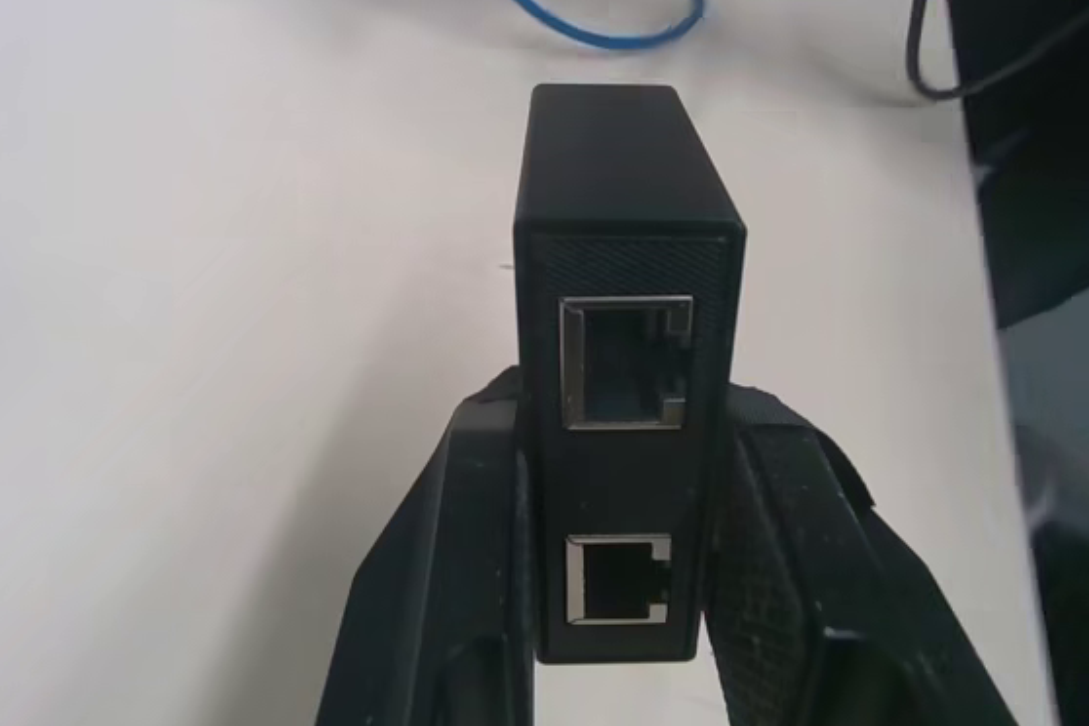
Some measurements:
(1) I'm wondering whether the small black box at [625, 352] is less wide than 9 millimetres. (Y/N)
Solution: N
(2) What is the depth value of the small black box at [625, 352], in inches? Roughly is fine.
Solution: 3 inches
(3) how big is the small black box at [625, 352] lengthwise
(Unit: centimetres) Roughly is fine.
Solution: 7 centimetres
